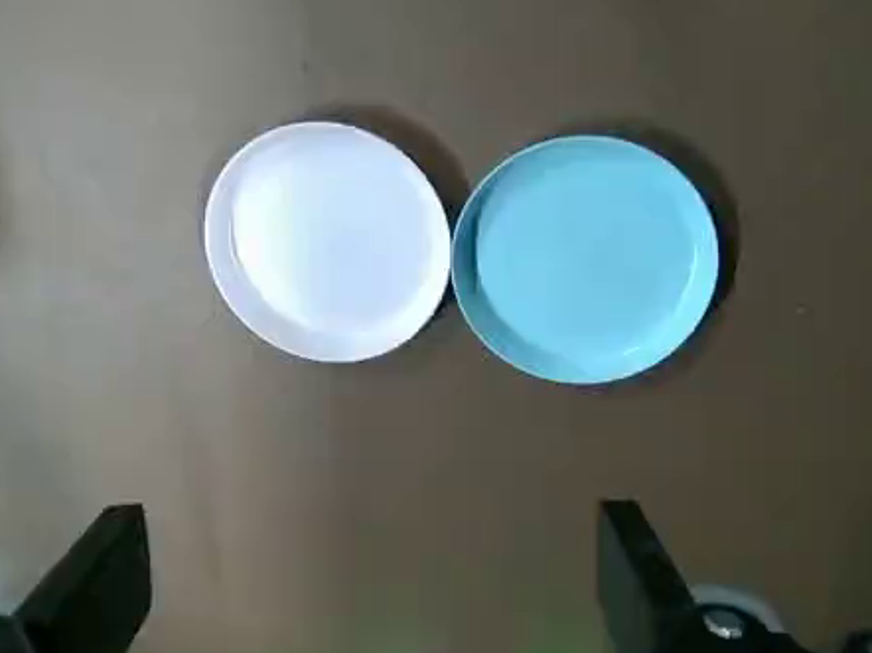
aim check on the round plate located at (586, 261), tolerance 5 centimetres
No.

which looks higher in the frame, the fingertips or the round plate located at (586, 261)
The round plate located at (586, 261).

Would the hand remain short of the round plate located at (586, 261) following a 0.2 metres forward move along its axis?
Yes.

